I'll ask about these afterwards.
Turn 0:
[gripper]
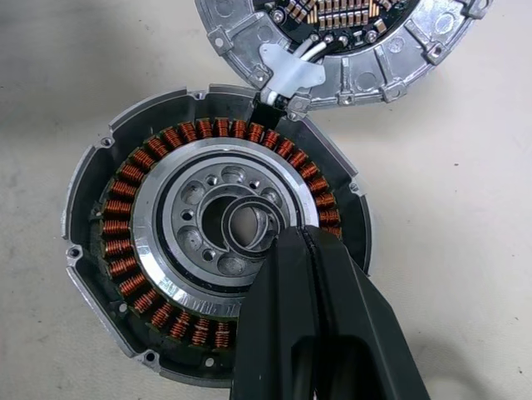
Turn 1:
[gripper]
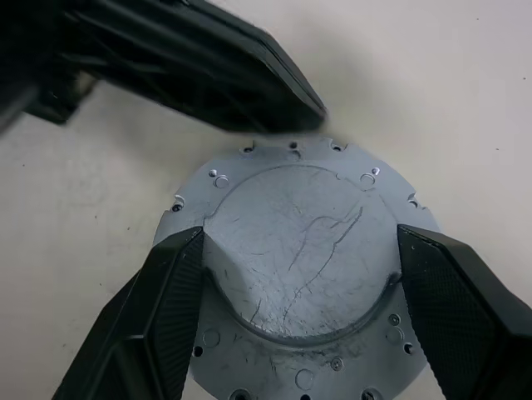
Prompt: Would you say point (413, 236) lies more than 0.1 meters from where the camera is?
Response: no

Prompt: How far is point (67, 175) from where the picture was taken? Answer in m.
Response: That's 0.148 meters.

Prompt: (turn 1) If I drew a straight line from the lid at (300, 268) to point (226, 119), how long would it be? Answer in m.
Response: Approximately 0.048 meters.

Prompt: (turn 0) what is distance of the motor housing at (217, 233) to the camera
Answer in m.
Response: That's 0.104 meters.

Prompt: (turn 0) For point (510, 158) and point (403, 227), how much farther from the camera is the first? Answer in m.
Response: Point (510, 158) is farther by 0.033 meters.

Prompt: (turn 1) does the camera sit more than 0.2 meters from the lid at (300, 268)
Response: no

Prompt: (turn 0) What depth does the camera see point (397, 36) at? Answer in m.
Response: Roughly 0.108 meters from the viewpoint.

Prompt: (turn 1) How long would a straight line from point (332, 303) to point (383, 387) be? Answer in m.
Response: Around 0.024 meters, point to point.

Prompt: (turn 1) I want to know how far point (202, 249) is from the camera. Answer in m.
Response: Looks like 0.095 meters.

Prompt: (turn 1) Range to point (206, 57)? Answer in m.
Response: Depth: 0.081 meters.

